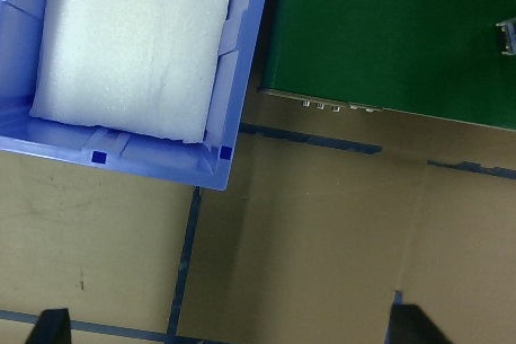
Q1. what correction lines the end effector up with the green conveyor belt? horizontal and vertical
[centimeters]
A1. right 16.5 and up 12.2

Q2. What's the approach distance from the fingertips to the green conveyor belt, in centimeters? Just the number.
A2. 32.3

